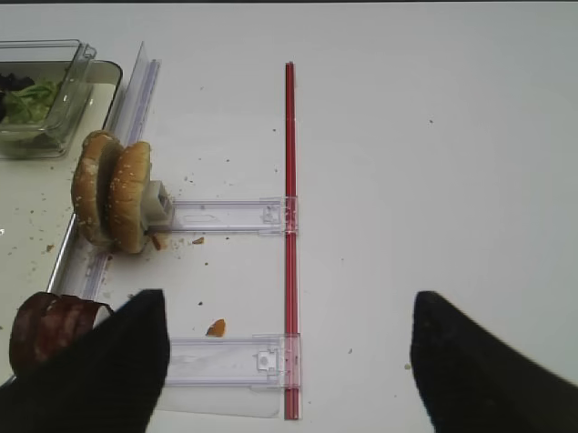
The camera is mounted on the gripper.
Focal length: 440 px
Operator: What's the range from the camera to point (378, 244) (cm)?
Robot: 39
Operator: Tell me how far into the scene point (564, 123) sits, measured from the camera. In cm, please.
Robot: 48
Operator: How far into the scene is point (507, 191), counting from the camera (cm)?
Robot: 43
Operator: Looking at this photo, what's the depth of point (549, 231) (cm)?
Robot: 40
